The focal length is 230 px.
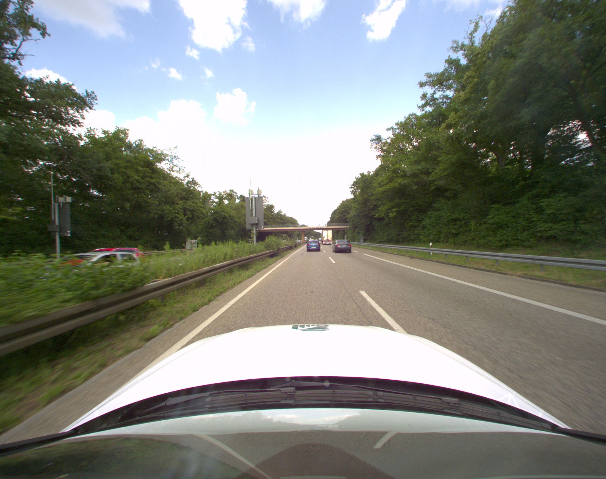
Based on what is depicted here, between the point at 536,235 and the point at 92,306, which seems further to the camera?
the point at 536,235

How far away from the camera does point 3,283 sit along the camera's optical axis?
8.70 feet

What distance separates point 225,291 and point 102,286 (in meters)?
3.64

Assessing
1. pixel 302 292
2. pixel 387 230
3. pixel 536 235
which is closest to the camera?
pixel 302 292

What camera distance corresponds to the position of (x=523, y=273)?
8.87 metres

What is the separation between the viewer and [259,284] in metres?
7.69

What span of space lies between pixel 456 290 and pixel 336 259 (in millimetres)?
10488

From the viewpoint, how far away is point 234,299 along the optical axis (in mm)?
5824

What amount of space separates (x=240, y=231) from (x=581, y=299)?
198ft

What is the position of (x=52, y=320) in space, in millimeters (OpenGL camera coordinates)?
(-2904, -923, -2582)

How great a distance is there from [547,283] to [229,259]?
38.6 ft

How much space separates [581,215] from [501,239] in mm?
3950

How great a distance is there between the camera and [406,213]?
89.6 feet

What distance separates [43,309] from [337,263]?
12.7 m

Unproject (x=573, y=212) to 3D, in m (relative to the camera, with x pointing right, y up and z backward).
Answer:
(12.69, 1.20, -10.81)

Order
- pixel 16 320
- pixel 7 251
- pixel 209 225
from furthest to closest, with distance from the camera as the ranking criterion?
pixel 209 225 > pixel 7 251 > pixel 16 320

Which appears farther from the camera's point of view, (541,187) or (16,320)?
(541,187)

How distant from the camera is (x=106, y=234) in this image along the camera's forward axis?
74.2 ft

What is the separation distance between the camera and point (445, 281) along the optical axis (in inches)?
317

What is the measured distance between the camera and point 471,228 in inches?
701

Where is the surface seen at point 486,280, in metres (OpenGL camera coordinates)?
(6.45, -1.50, -8.16)

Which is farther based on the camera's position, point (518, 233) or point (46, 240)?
point (46, 240)

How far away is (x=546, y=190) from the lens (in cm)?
1241
